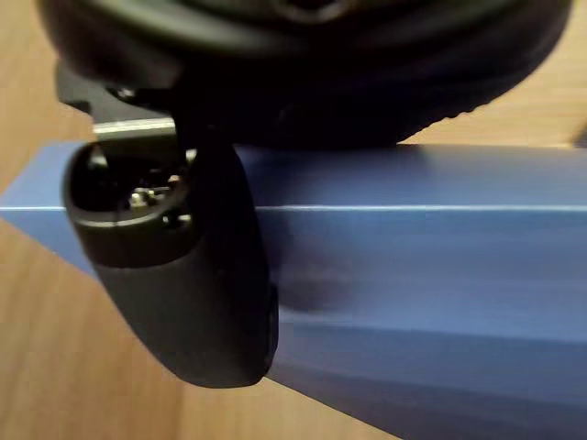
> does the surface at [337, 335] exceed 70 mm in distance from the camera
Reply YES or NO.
YES
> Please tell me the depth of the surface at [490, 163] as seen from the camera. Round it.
7 cm
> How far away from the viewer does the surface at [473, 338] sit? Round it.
10 cm
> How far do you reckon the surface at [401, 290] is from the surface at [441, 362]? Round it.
5 cm
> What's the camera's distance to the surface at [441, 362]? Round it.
11 cm
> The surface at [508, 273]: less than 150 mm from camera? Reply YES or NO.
YES
